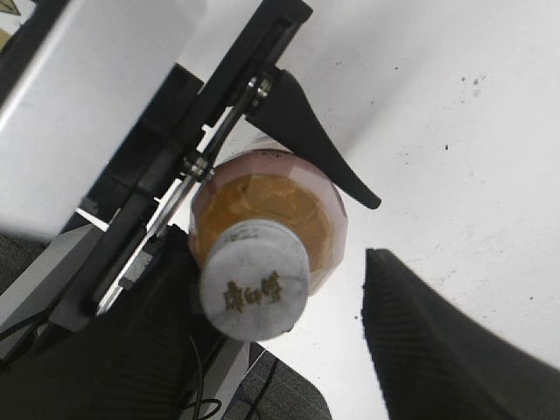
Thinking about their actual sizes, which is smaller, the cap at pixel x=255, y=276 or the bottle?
the cap
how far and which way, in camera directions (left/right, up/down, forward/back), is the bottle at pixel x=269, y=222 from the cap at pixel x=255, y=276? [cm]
right 0.3 cm; up 1.3 cm; forward 1.4 cm
